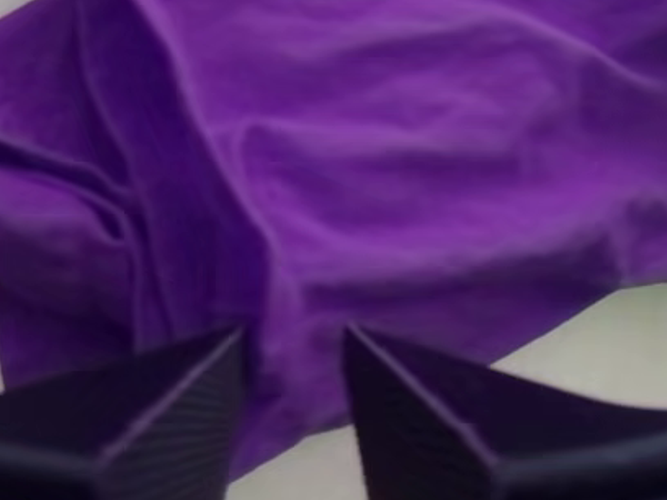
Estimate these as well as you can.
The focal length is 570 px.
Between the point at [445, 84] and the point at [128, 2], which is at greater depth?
The point at [445, 84]

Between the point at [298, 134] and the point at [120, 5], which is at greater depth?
The point at [298, 134]

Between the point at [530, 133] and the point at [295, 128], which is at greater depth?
The point at [530, 133]

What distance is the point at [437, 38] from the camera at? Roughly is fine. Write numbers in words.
Seventeen centimetres

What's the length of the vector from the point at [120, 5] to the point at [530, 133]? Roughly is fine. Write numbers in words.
Fourteen centimetres

